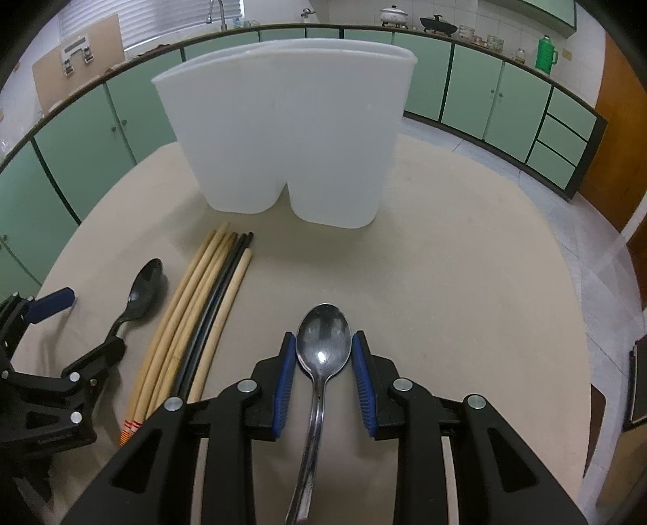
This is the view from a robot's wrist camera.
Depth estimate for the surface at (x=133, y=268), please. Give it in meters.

That's 0.165 meters.

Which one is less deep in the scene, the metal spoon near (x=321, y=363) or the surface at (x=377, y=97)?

The surface at (x=377, y=97).

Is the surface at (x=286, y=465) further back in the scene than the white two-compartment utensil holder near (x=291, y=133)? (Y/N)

N

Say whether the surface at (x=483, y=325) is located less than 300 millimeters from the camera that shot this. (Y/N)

Y

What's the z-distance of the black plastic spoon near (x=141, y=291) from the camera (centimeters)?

13.5 centimeters from the camera.

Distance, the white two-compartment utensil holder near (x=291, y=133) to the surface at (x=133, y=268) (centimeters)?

I get 16.7 centimeters.

